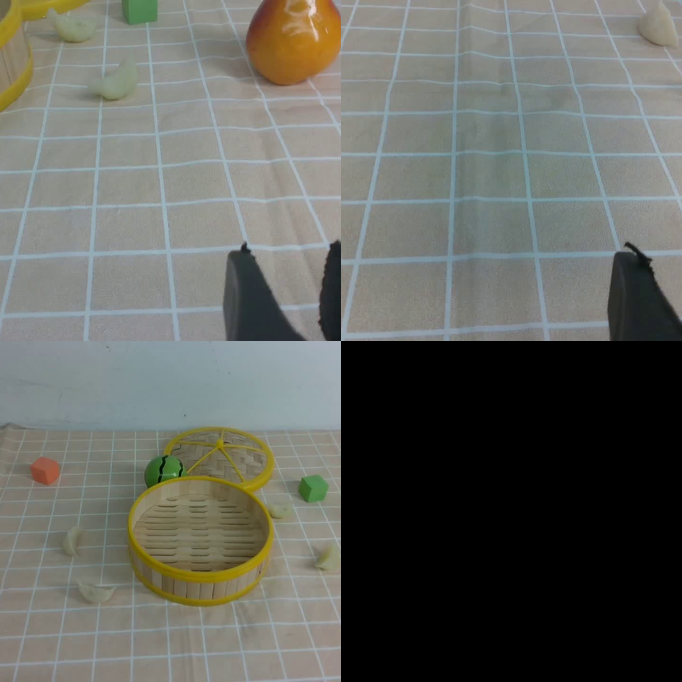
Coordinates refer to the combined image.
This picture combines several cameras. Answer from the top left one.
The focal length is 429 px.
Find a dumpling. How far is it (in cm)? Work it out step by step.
Location: (116, 82)
Edge pixels: (109, 72), (124, 97)
Apparent size = √((124 - 109)² + (97 - 72)²) = 29 px
Physical size ≈ 2.9 cm
Distance from the camera = focal length · physical size / apparent size = 429 · 2.9 / 29 = 42.9 cm
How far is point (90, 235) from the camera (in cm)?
28.9
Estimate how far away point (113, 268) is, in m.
0.269
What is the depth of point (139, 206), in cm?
30.6
